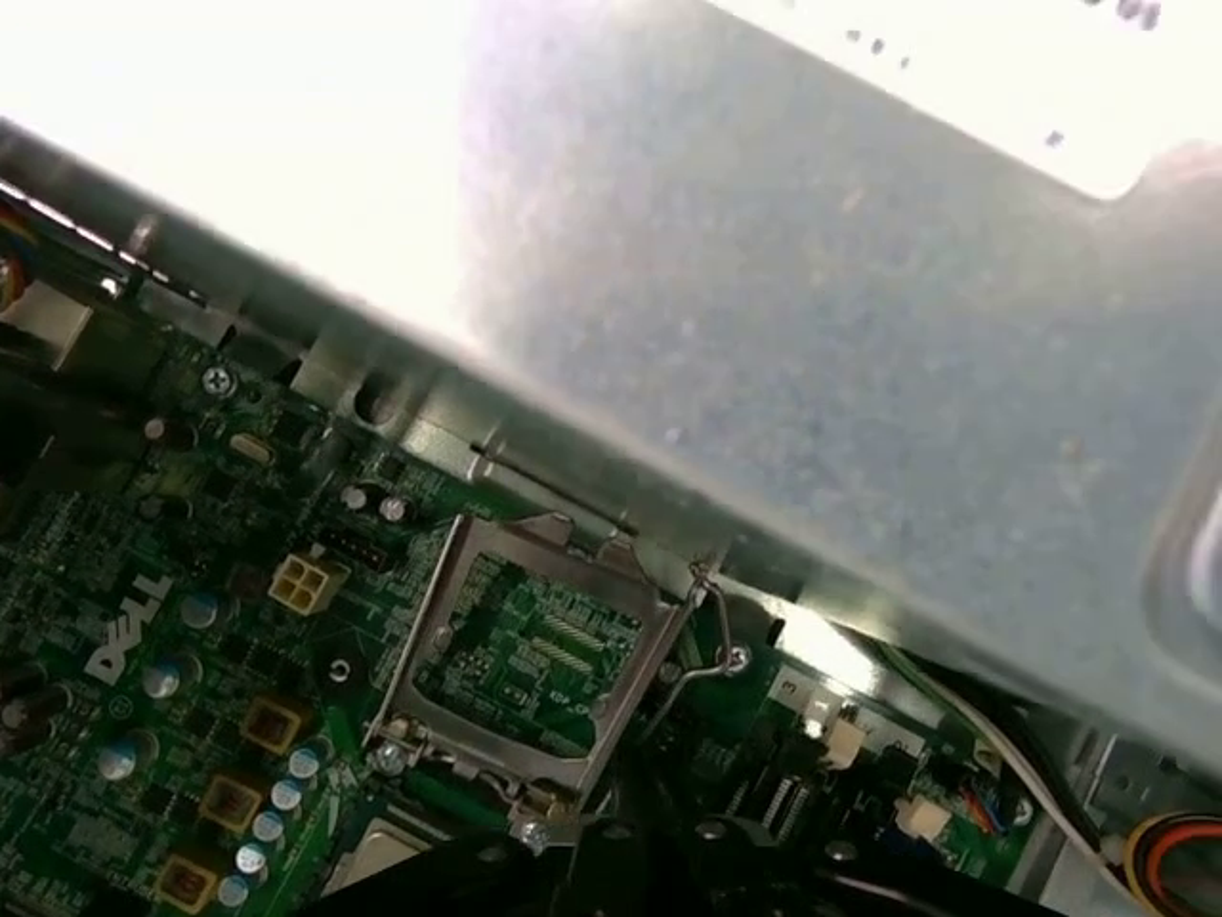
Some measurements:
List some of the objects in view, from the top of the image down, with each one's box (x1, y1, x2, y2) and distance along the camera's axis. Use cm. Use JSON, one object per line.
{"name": "green computer motherboard", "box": [0, 331, 1029, 917], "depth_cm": 16.9}
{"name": "silver screw", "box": [200, 365, 237, 397], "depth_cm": 17.2}
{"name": "silver cylindrical capacitor", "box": [143, 416, 199, 451], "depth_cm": 16.5}
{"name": "silver cylindrical capacitor", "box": [179, 592, 233, 630], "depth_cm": 16.0}
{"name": "silver screw", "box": [727, 646, 752, 676], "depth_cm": 17.3}
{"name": "silver cylindrical capacitor", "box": [141, 653, 202, 699], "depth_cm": 15.9}
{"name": "silver cylindrical capacitor", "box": [0, 661, 48, 703], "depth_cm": 16.0}
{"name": "silver cylindrical capacitor", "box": [0, 684, 73, 732], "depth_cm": 16.2}
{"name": "silver cylindrical capacitor", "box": [95, 730, 158, 781], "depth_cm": 16.1}
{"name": "silver cylindrical capacitor", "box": [288, 737, 332, 783], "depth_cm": 16.0}
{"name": "silver screw", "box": [372, 743, 407, 778], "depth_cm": 16.7}
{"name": "silver cylindrical capacitor", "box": [269, 778, 304, 816], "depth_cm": 15.9}
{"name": "silver cylindrical capacitor", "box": [252, 810, 286, 848], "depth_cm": 15.8}
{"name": "silver cylindrical capacitor", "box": [235, 842, 267, 888], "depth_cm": 15.7}

